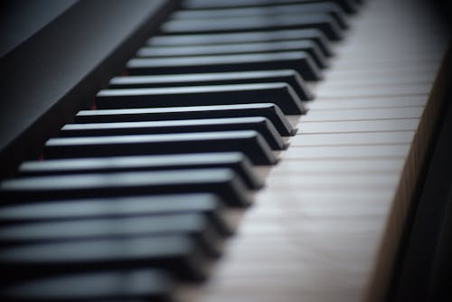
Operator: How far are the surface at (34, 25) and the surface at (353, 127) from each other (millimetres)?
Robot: 142
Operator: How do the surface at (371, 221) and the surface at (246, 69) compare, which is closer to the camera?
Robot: surface at (371, 221)
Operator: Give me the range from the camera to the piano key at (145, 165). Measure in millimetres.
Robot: 474
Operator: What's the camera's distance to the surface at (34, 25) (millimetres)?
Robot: 532
